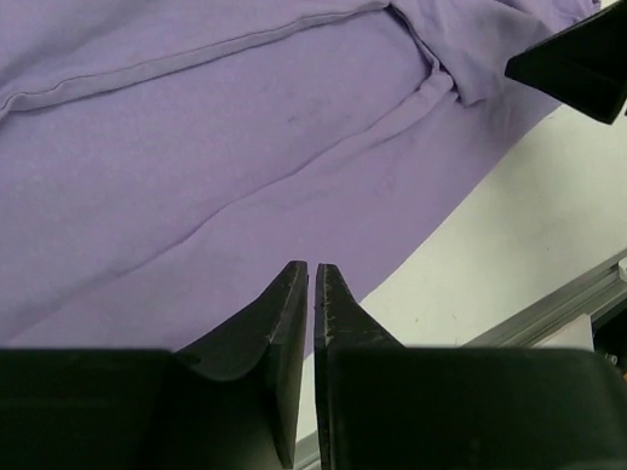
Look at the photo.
nearer item, the spot at 188,259 vs the spot at 452,175: The spot at 188,259
depth of the shirt seen at 191,107: 24.0 centimeters
the spot at 356,153 camera depth: 29.5 centimeters
camera range to the spot at 200,234: 24.5 centimeters
the spot at 608,178 z distance from camera: 48.0 centimeters
estimated depth of the spot at 529,118: 39.7 centimeters
camera depth of the spot at 565,221: 43.7 centimeters
the spot at 565,221 to the shirt seen at 191,107 dist: 36.1 centimeters
